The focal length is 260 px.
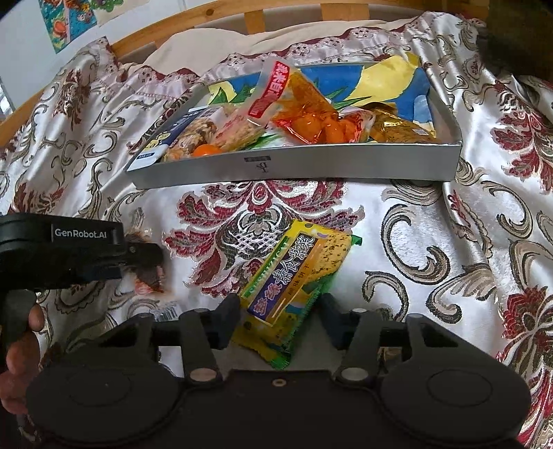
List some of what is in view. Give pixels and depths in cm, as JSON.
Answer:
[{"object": "silver tray", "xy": [311, 169], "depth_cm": 21.0}, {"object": "brown packet", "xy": [148, 279], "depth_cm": 20.2}]

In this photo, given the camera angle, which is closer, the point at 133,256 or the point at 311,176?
the point at 133,256

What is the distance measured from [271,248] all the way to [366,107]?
0.614 feet

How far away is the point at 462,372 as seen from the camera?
0.048 m

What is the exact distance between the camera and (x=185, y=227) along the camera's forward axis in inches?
8.84

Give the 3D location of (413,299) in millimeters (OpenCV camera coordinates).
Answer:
(82, 38, 141)

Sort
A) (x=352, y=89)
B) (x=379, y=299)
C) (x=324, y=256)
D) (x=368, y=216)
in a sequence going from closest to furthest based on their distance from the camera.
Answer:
(x=379, y=299)
(x=324, y=256)
(x=368, y=216)
(x=352, y=89)

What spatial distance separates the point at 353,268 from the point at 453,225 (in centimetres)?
8.7

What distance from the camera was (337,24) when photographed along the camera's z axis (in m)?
0.422

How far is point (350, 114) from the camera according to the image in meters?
0.213

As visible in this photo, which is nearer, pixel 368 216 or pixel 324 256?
pixel 324 256

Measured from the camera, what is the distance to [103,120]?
1.247 ft

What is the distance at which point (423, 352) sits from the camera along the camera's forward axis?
61 mm

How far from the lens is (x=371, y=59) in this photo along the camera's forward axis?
0.366m

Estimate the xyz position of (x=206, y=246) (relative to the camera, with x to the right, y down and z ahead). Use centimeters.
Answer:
(-6.3, 0.7, 21.5)

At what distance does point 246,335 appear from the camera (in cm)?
15.5

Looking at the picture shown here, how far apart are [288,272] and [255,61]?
18.39 inches

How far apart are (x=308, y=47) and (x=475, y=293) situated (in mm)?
520
